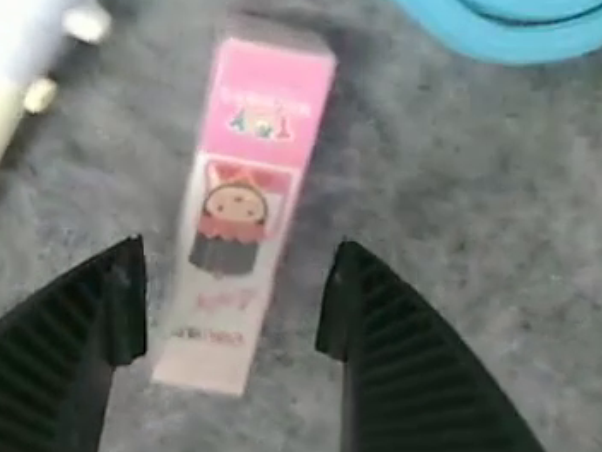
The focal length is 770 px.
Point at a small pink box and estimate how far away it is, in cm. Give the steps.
Position in the image: (255, 163)
Edge pixels: (205, 391), (282, 24)
Size in pixels = √((282 - 205)² + (391 - 24)²) = 375 px
True size ≈ 6.1 cm
Distance from the camera = focal length · true size / size in pixels = 770 · 6.1 / 375 = 12.5 cm
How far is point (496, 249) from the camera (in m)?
0.137
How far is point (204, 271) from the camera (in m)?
0.121
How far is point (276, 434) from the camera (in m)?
0.151
